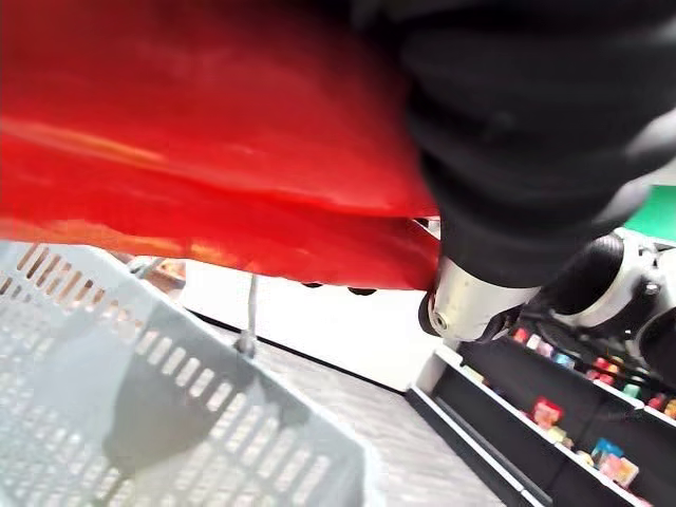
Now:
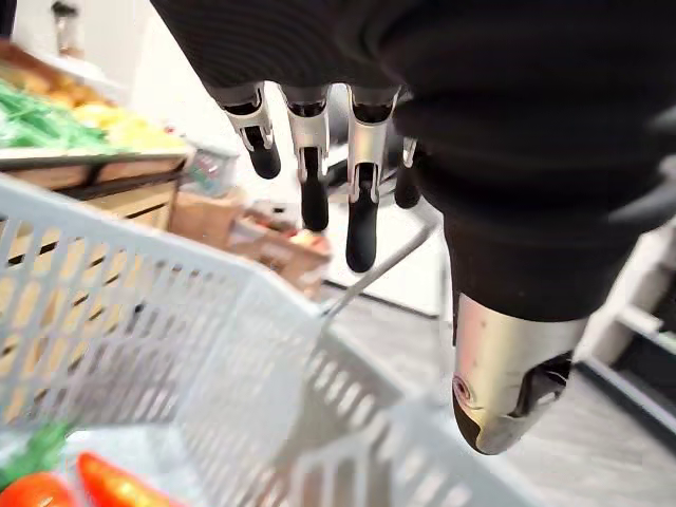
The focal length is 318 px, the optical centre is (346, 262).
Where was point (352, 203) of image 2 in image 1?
moved
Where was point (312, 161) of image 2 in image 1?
moved
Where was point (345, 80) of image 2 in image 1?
moved
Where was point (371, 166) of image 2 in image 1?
moved
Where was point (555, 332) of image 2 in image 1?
moved
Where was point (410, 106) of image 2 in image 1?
on the gripper
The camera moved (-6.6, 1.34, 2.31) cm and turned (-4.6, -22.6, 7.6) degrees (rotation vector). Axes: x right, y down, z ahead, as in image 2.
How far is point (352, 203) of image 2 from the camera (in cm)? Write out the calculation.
Same point in image 1: it moved, so can't triangulate
Estimated depth ≈ 16.6 cm
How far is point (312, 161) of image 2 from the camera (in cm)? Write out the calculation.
Same point in image 1: it moved, so can't triangulate
Estimated depth ≈ 16.5 cm
